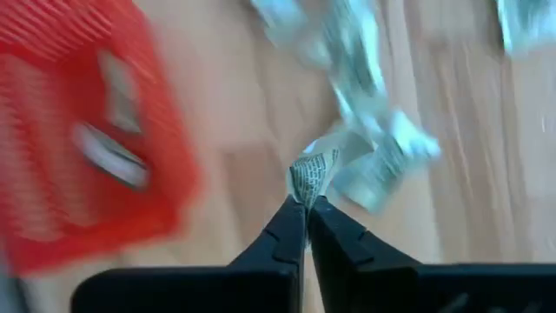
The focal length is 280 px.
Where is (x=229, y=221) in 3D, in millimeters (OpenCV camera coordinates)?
(-38, 45, 199)

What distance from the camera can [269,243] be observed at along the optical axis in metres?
0.069

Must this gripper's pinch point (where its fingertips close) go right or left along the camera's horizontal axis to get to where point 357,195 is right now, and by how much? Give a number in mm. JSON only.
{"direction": "right", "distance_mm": 36}

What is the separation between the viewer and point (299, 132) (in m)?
0.185

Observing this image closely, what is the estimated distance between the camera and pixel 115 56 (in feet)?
0.621

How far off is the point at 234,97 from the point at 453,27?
0.460 feet

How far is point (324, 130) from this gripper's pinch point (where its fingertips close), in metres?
0.083

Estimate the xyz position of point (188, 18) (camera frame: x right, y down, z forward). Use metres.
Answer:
(-0.063, -0.093, 0.189)

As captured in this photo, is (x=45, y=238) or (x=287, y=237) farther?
(x=45, y=238)

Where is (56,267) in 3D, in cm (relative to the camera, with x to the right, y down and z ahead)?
(-13.2, 6.4, 16.2)

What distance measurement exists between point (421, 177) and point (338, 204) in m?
0.055

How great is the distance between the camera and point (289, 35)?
17.6 centimetres

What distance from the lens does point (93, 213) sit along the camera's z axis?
20.4cm

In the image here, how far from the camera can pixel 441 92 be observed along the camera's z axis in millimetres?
169

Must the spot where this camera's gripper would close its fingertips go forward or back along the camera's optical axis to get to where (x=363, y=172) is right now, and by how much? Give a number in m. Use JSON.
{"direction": "forward", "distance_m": 0.066}

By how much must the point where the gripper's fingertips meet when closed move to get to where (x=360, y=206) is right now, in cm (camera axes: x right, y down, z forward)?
(4.0, 1.3, 7.4)

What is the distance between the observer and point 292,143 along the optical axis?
0.186m

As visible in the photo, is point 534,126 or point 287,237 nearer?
point 287,237

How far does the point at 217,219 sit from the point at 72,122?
12.8 cm

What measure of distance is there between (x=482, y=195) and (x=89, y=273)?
0.290m

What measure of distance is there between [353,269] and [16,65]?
0.243 meters

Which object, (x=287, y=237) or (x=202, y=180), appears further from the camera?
(x=202, y=180)

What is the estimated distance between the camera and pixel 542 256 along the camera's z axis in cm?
17.0

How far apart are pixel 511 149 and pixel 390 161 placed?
7.1 cm

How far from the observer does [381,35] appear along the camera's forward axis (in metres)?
0.171
